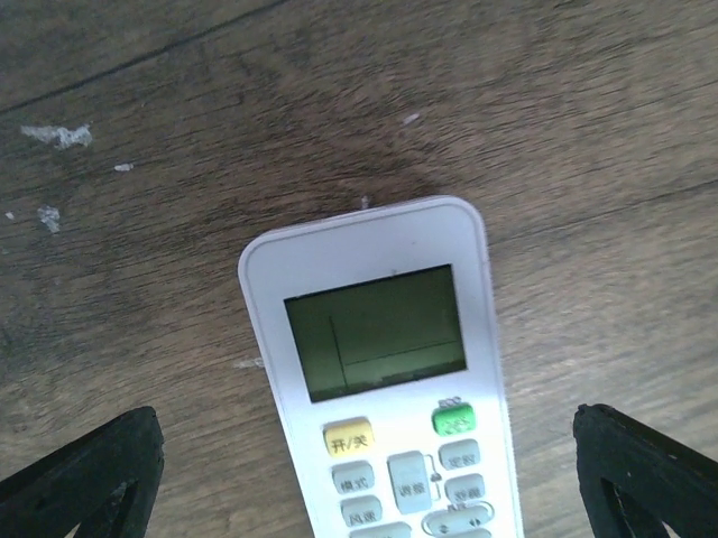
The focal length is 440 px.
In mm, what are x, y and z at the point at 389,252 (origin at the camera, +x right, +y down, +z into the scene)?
(6, -4, 94)

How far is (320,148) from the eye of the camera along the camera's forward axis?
0.10m

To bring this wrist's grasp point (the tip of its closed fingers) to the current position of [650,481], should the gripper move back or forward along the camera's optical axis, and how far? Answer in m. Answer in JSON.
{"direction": "back", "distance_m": 0.026}

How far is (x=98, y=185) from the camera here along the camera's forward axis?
0.337 ft

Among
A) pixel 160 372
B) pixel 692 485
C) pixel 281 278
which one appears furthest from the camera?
pixel 160 372

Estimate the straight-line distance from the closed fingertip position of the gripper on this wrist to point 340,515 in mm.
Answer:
32

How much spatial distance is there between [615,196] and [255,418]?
0.372 ft

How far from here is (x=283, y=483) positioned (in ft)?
0.41

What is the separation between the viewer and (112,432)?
78mm

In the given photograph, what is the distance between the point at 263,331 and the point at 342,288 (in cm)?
2.0

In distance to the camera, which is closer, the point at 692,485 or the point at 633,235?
the point at 692,485

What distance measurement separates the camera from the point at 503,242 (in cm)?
11.5

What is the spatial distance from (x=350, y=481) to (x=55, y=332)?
83 millimetres

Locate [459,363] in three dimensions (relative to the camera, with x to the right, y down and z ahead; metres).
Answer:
(0.022, 0.021, 0.103)

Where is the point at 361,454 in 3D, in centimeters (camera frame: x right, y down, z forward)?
(0.0, 4.4, 10.6)

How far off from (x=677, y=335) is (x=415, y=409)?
8.3cm

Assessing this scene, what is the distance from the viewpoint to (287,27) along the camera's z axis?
0.321 ft

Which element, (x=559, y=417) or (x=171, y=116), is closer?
(x=171, y=116)

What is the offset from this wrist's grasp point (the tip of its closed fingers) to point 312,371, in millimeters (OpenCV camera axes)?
(-12, -12, 6)

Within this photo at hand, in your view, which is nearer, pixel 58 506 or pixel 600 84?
pixel 58 506

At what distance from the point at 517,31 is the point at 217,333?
0.10m

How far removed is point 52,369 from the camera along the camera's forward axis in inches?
4.42

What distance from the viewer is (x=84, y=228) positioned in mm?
105

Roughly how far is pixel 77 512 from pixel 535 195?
0.12 metres

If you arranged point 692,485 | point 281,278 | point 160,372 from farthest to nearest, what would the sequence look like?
1. point 160,372
2. point 281,278
3. point 692,485

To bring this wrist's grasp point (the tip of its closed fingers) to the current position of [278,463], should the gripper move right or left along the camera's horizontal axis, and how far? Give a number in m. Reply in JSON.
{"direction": "left", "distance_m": 0.025}

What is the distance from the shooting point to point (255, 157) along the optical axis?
0.10 meters
